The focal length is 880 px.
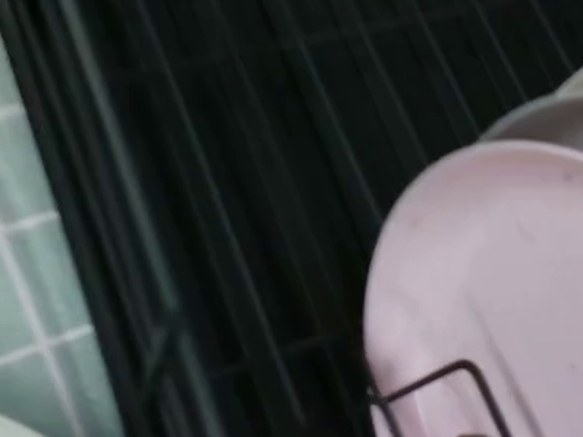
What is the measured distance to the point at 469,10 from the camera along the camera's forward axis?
0.45 meters

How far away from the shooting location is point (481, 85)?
427mm

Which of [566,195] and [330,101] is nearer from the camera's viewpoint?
[566,195]

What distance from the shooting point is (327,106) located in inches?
15.79

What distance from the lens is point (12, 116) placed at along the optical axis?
1.219 ft

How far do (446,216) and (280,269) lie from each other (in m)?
0.11

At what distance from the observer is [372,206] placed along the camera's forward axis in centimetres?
38.3

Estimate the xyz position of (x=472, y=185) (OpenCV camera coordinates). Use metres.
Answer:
(0.052, -0.010, 0.257)

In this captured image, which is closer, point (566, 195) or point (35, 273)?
point (566, 195)

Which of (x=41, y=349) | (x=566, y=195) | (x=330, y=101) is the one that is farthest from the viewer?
(x=330, y=101)

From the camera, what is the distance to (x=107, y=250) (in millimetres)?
332

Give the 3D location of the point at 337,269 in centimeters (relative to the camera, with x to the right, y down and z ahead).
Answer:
(1.9, 2.1, 36.8)

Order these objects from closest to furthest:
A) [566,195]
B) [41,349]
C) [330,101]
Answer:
[566,195], [41,349], [330,101]

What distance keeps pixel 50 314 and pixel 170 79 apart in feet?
0.38

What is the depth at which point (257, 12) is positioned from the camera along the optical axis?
416 mm

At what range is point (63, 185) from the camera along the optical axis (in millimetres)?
348

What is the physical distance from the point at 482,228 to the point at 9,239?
0.621 ft

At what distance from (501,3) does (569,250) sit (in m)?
0.24

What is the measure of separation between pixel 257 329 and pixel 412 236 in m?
0.09

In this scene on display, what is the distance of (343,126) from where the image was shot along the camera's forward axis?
0.40 m

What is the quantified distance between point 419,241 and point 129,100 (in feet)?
0.51

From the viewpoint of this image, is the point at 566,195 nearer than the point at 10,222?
Yes

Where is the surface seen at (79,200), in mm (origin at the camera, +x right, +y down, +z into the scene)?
(-82, -7, 345)
